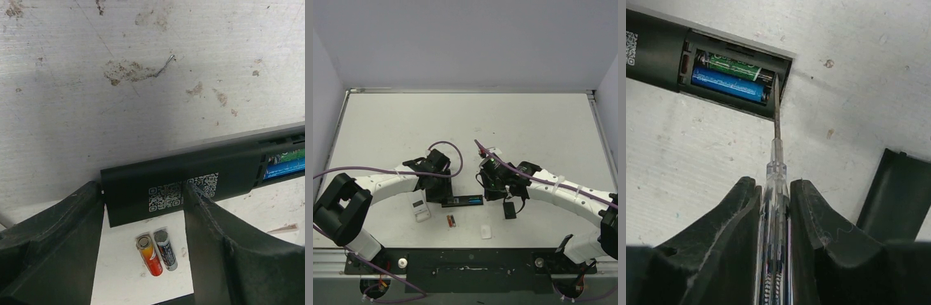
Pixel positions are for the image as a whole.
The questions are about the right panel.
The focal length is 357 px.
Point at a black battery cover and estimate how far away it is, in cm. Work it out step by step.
Location: (899, 193)
Endpoints: (870, 186), (928, 209)
Apparent span = sqrt((928 - 870)^2 + (209 - 186)^2) = 62 px
Actual span: about 3.9 cm
Depth = focal length * actual span / apparent span = 357 * 3.9 / 62 = 22.5 cm
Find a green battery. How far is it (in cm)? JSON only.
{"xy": [735, 68], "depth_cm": 20.3}
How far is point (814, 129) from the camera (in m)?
0.222
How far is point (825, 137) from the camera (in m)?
0.223
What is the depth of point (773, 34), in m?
0.205
